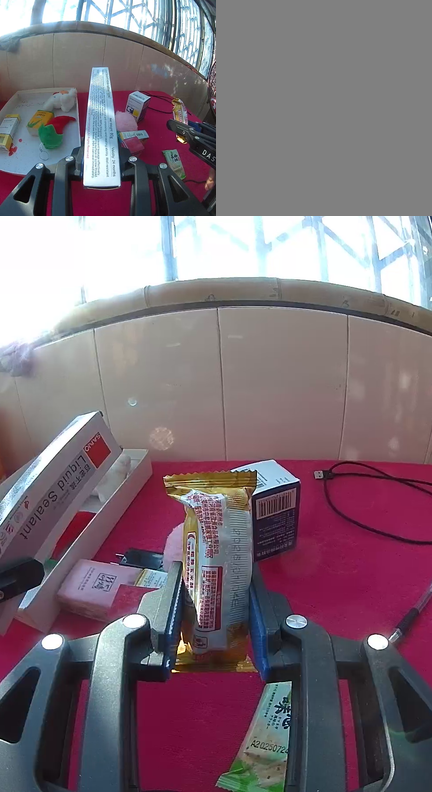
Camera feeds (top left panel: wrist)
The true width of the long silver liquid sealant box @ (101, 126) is 2.8 centimetres.
